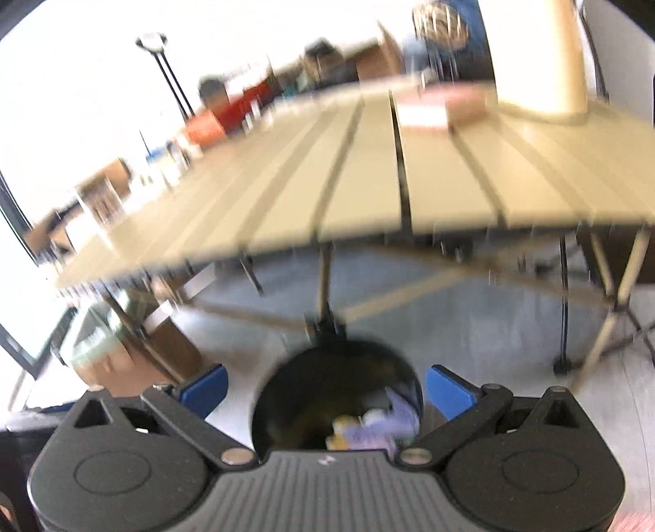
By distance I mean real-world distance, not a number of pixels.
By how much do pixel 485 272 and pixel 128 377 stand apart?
74.7cm

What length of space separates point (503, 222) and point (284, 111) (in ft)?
2.218

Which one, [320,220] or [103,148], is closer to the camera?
[320,220]

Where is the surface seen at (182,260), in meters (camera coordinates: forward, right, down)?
(0.231, -0.121, -0.028)

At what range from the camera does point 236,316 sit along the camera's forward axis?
402mm

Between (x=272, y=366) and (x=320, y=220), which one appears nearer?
(x=320, y=220)

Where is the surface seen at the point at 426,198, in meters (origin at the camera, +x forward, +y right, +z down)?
(0.187, 0.065, -0.063)

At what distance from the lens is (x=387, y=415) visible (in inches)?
20.34

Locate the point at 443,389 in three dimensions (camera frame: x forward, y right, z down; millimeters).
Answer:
(113, 46, 39)

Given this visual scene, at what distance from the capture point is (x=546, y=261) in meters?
0.706

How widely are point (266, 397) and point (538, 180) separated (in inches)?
15.76

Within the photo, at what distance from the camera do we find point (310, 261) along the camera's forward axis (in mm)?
1051

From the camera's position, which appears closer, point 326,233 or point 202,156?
point 326,233

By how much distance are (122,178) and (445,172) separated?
180.0 centimetres

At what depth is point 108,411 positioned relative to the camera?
6.4 centimetres

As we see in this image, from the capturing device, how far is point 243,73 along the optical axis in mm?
992

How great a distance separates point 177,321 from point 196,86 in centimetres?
103.1

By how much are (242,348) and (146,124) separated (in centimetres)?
125.9

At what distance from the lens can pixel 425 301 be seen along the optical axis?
0.772 meters

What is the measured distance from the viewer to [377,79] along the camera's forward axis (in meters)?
0.647

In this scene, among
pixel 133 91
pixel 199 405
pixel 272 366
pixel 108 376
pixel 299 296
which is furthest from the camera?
pixel 133 91

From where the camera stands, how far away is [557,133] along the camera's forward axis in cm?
22.2

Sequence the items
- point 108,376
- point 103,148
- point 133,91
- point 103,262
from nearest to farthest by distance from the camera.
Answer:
point 103,262, point 108,376, point 133,91, point 103,148
